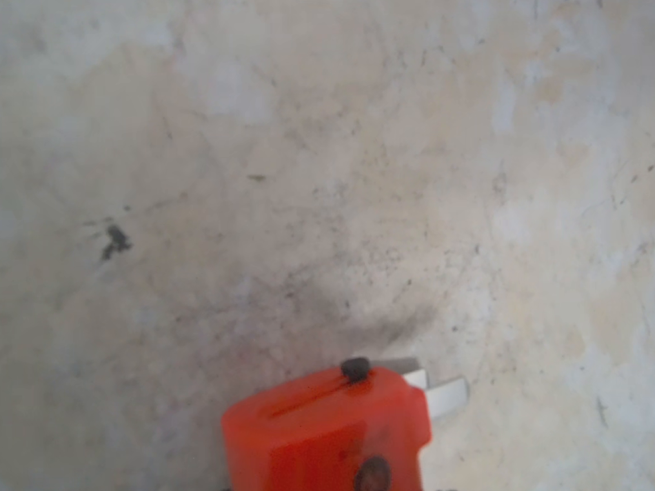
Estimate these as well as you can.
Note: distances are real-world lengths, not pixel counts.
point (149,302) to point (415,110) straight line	6.9 cm.
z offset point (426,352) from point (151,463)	2.4 cm.
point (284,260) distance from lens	9.0 cm.
